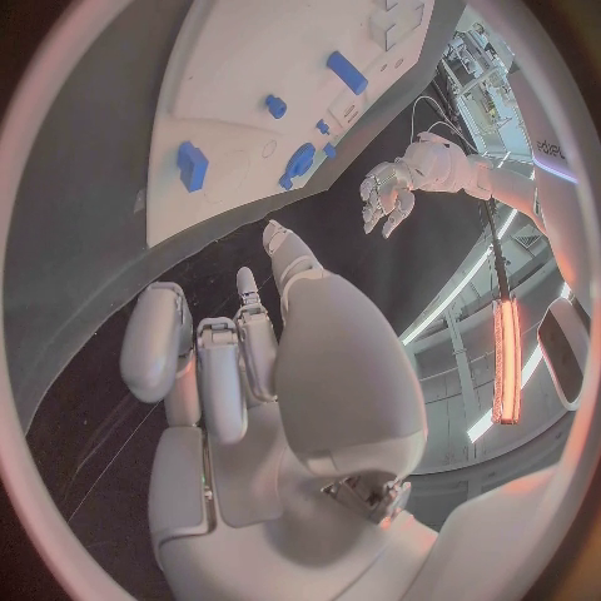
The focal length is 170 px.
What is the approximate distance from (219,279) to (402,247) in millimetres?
1197

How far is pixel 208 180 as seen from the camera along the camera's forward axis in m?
0.140

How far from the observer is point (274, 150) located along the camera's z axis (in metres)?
0.189

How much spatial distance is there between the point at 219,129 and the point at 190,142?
0.026 metres

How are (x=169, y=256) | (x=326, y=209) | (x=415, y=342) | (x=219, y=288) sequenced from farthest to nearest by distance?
1. (x=415, y=342)
2. (x=326, y=209)
3. (x=219, y=288)
4. (x=169, y=256)

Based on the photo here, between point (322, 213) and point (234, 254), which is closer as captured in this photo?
point (234, 254)

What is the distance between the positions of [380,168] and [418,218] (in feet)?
3.367

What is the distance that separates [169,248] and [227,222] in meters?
0.108

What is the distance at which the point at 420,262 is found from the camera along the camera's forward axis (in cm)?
106.5

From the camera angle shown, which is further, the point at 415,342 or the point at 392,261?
the point at 415,342

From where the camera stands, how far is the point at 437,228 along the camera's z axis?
967 millimetres

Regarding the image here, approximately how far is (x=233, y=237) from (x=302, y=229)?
47.6cm

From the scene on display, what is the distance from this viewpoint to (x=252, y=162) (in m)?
0.174

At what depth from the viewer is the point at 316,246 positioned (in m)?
1.120

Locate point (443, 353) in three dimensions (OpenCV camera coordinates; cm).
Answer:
(263.2, 75.4, 224.6)

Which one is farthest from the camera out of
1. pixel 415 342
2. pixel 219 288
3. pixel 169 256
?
pixel 415 342

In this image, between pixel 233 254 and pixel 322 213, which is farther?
pixel 322 213

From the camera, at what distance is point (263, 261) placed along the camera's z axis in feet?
3.021

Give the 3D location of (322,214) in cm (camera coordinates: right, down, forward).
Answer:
(18.1, -45.5, 105.6)

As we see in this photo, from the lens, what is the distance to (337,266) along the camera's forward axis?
1.155 metres

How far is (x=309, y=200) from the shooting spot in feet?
3.367

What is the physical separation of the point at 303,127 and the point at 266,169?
72 millimetres

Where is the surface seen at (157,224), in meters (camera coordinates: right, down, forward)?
(-0.128, -0.056, 0.120)
